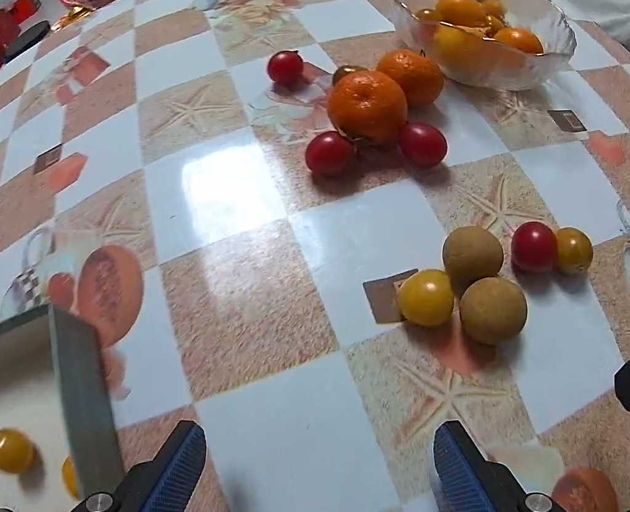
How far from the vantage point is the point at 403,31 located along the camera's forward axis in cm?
20.1

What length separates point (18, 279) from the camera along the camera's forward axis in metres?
0.174

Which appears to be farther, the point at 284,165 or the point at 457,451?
the point at 284,165

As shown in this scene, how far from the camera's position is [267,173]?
7.31 inches

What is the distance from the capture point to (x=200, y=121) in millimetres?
207

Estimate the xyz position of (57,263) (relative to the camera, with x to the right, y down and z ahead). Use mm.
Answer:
(-140, -2, 175)

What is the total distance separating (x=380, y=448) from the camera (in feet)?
0.419

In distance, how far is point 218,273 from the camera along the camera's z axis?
163 millimetres

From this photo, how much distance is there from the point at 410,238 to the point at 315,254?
42mm

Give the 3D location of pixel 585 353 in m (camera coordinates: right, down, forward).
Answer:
(0.122, 0.038, 0.137)

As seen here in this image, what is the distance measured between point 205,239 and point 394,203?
8.8 cm

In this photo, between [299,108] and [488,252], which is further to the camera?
[299,108]

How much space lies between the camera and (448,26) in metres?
0.166

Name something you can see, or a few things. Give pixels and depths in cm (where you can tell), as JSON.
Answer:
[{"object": "glass bowl", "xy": [554, 60]}, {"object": "yellow tomato", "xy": [426, 298], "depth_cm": 13.5}, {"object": "red tomato", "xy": [534, 246], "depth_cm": 14.2}, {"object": "checked tablecloth", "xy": [223, 194], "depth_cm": 18.2}, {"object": "tray", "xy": [81, 386], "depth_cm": 12.4}]

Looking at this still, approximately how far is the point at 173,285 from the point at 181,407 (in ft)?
0.177

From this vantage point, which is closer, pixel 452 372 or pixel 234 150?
pixel 452 372

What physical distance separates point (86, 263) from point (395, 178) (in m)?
0.160

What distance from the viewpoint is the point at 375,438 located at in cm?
12.9
